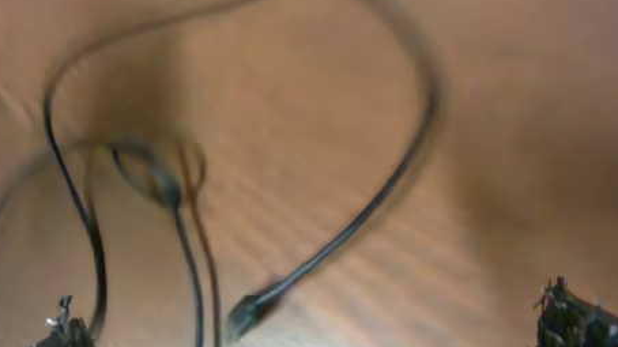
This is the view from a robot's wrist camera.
(1) What's the camera's distance to the point at column 391, row 219, in cm? No need to be exact.
Solution: Depth: 23 cm.
(2) What is the distance between the point at column 572, row 241 and the point at column 551, row 129, measured point to point, in cm? No need to be exact.
Solution: Roughly 5 cm in a straight line.
(3) Would you say the point at column 384, row 65 or the point at column 572, row 241 is farther from the camera?
Solution: The point at column 384, row 65 sits farther back.
(4) Say the depth of the point at column 372, row 146. [cm] No need to be exact.
Solution: I'd say 24 cm.
(5) I want to know how far the point at column 345, row 346 is from the camera. [cm] No need to be exact.
Solution: 22 cm.
(6) How distant is the point at column 384, row 65 from the point at column 372, row 146, in cm? No need to be exact.
Solution: Approximately 5 cm.
(7) What's the depth to the point at column 551, row 129, in cm? No need to be exact.
Solution: Around 21 cm.
